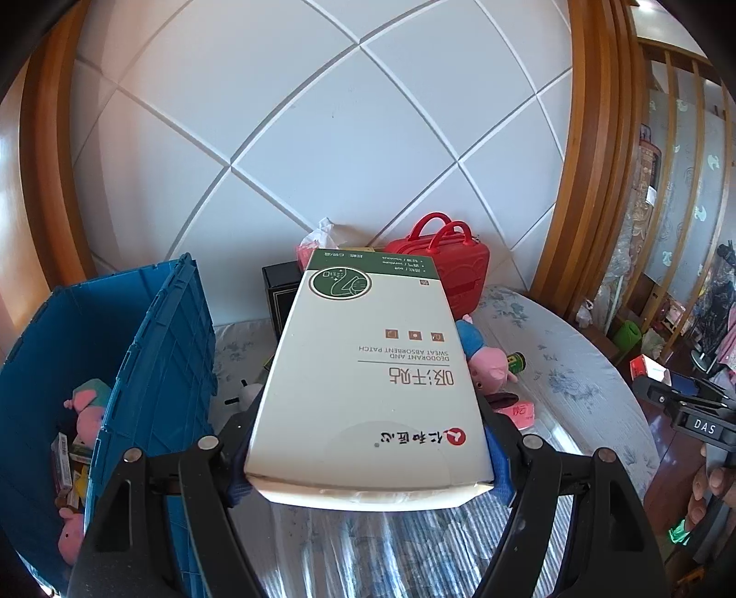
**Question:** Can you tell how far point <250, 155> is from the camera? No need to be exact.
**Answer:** Point <250, 155> sits about 22 in away.

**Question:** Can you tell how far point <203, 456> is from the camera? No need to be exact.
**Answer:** Point <203, 456> sits about 3 in away.

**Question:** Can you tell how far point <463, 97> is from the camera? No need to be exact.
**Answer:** Point <463, 97> sits about 24 in away.

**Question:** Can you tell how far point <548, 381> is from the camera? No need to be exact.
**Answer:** Point <548, 381> sits about 26 in away.

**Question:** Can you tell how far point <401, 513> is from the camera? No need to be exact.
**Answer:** Point <401, 513> sits about 16 in away.

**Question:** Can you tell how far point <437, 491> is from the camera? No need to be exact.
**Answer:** Point <437, 491> sits about 3 in away.

